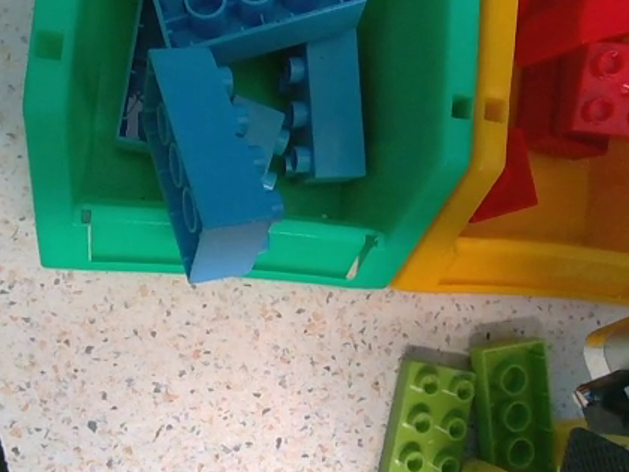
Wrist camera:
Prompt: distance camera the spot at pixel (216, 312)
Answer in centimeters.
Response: 22.6 cm.

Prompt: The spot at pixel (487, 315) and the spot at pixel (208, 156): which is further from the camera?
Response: The spot at pixel (487, 315).

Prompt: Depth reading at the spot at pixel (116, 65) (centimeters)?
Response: 20.5 cm.

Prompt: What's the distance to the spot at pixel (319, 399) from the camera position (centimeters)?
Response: 23.9 cm.

